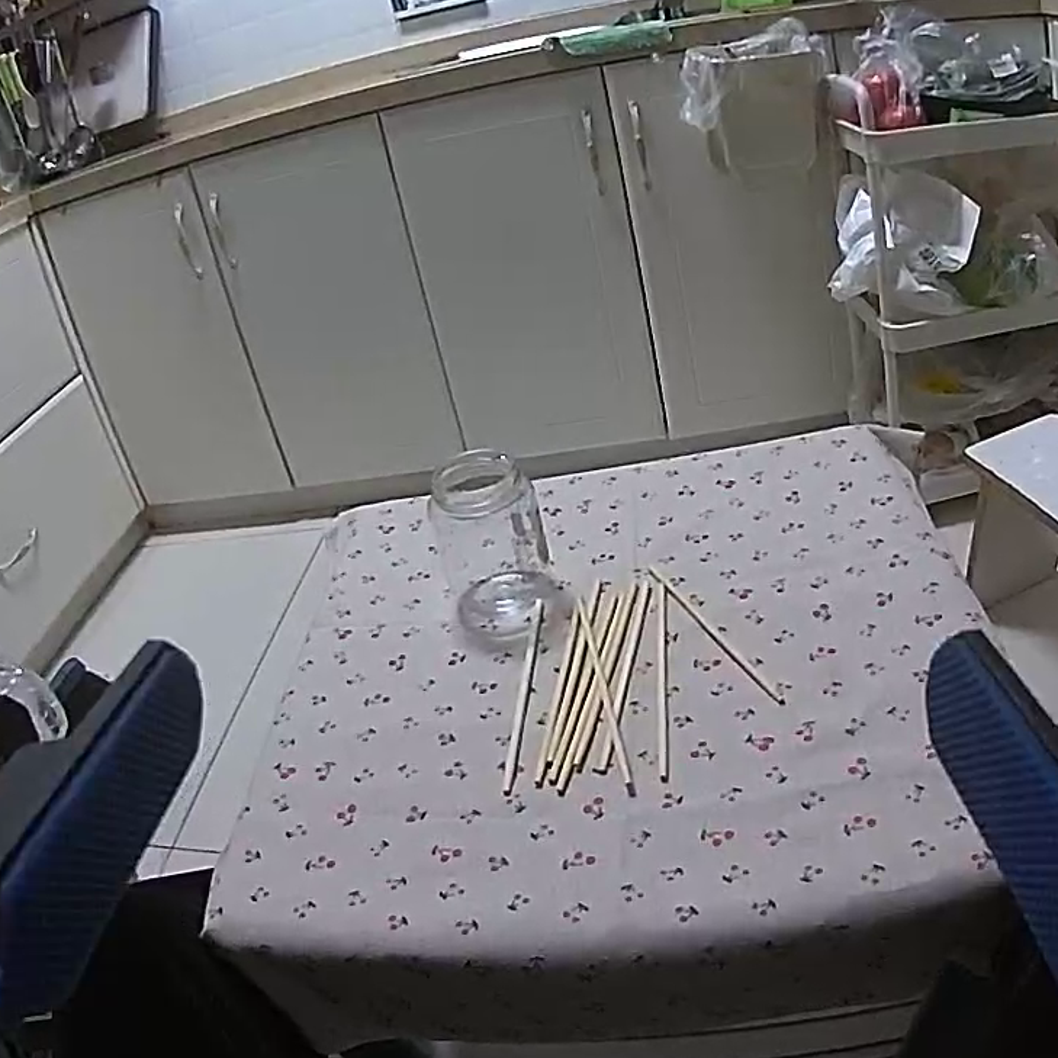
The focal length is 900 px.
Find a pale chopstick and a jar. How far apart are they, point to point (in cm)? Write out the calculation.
Pale chopstick: pixel (668, 584), depth ≈ 68.4 cm
Jar: pixel (482, 499), depth ≈ 64.8 cm
Difference across the image ≈ 15.7 cm
Depth difference = 68.4 - 64.8 = 3.6 cm
Total distance = sqrt(difference across the image^2 + depth difference^2) = sqrt(15.7^2 + 3.6^2) = 16.1 cm
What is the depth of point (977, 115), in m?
1.087
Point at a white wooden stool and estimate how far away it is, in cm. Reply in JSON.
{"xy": [1054, 485], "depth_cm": 93.7}
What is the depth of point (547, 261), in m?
1.496
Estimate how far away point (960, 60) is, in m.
1.119
